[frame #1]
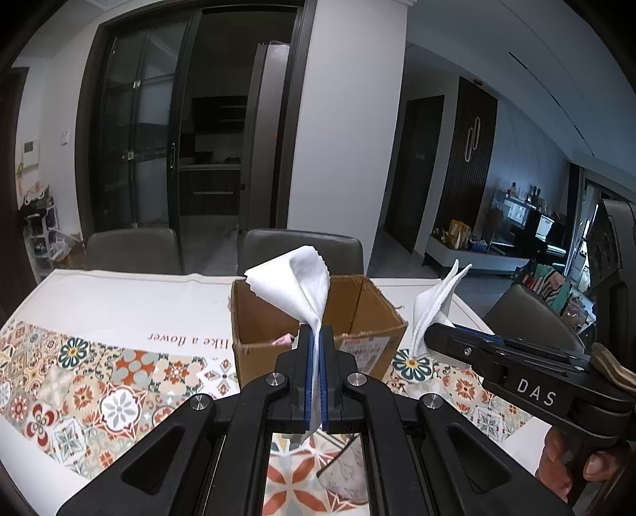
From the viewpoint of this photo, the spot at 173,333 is 43.1 cm away.
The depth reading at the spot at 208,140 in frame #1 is 292.3 cm.
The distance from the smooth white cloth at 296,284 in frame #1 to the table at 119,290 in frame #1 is 64.5 cm.
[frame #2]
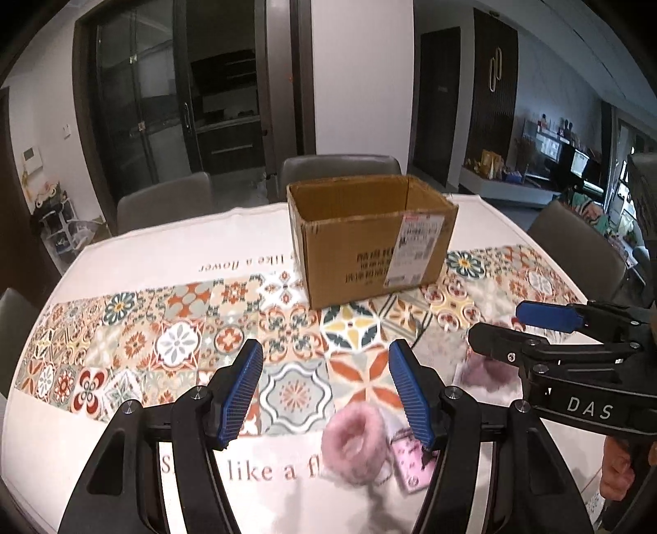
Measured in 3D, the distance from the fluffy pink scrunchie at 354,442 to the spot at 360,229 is 23.5 cm.
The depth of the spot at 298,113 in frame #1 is 113.7 cm.
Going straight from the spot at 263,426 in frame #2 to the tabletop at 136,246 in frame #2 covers 61.4 cm.
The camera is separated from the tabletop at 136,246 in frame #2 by 56.0 cm.
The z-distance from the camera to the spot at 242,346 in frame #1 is 25.3 cm.
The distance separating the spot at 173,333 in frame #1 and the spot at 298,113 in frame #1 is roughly 123.1 cm.
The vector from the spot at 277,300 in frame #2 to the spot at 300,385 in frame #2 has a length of 15.4 cm.
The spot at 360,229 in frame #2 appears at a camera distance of 30.1 cm.
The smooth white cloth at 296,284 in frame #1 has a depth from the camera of 13.3 cm.
